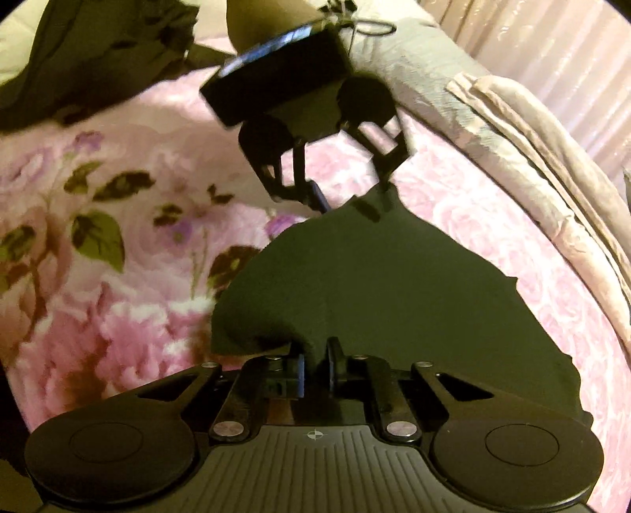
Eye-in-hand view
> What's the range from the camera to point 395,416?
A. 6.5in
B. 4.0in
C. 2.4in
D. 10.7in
C
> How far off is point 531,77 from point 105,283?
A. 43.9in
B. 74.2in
B
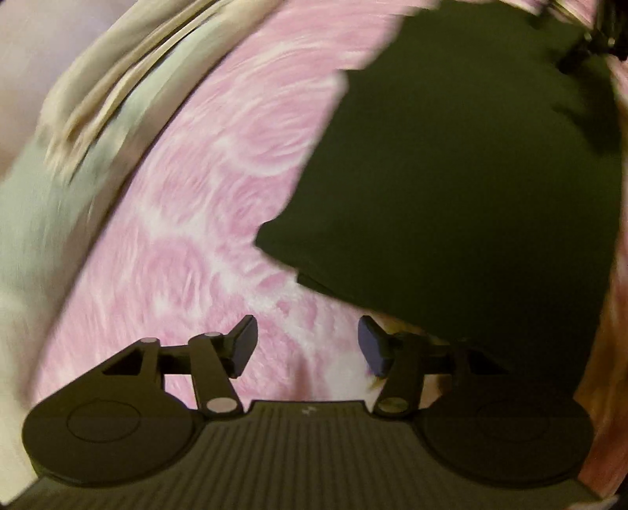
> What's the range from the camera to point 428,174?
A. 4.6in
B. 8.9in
B
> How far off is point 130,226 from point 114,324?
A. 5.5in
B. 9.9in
A
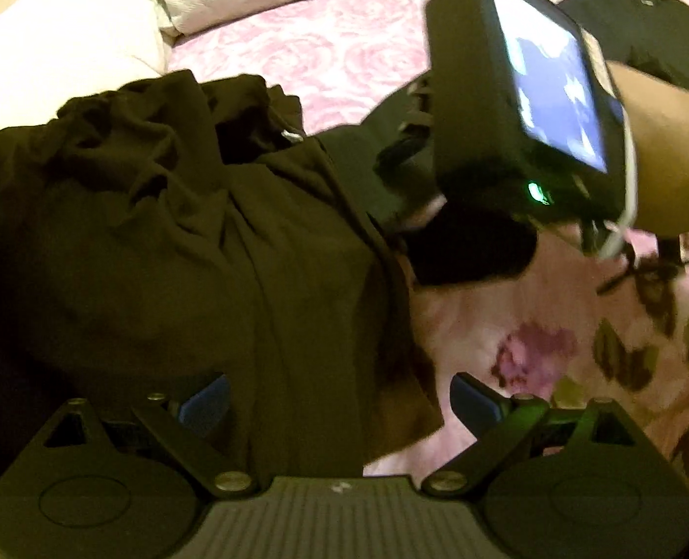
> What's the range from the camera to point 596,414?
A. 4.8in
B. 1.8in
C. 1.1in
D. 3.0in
D
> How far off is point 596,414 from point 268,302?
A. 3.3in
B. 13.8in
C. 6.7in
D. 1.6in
C
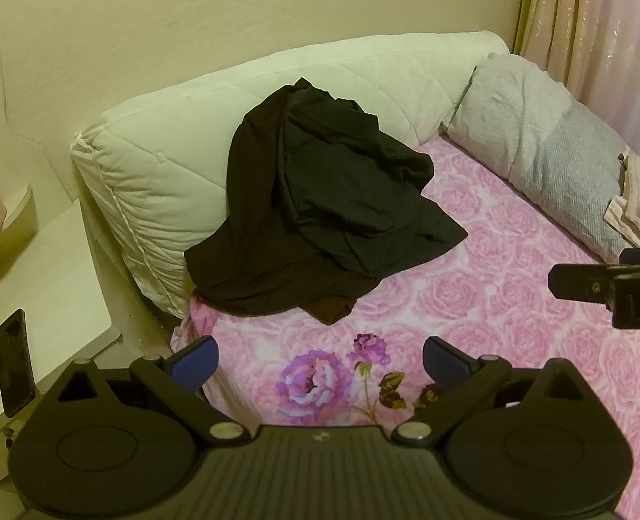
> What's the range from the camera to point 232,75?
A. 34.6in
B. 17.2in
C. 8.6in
B
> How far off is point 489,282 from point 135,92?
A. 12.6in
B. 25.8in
B
